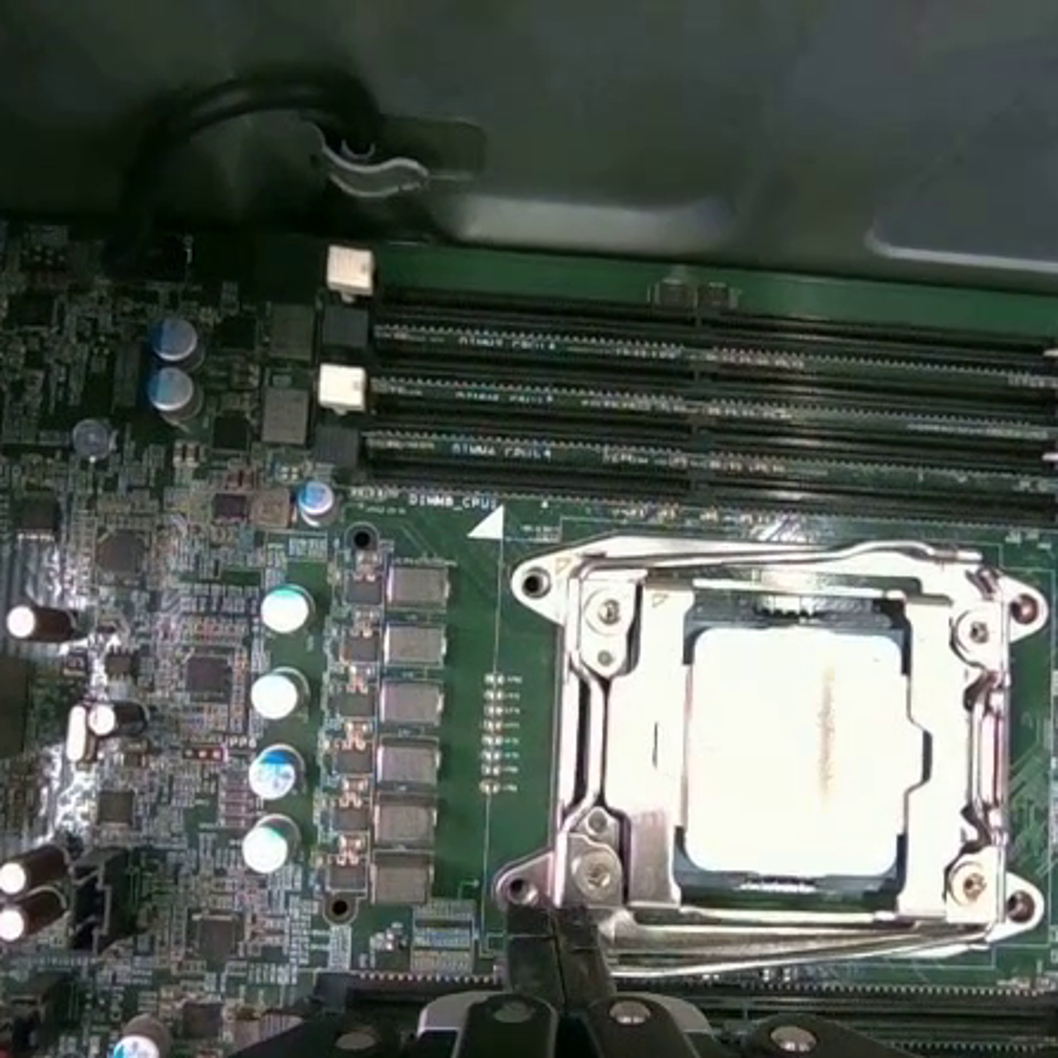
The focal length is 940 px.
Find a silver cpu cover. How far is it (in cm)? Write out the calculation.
Position in the image: (786, 715)
Edge pixels: (558, 755), (1007, 763)
Apparent span = √((1007 − 558)² + (763 − 755)²) = 449 px
True span ≈ 8.2 cm
Depth = focal length × true span ÷ apparent span = 940 × 8.2 ÷ 449 = 17.2 cm
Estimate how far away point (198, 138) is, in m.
0.147
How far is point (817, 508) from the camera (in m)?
0.176
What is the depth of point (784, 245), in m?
0.174
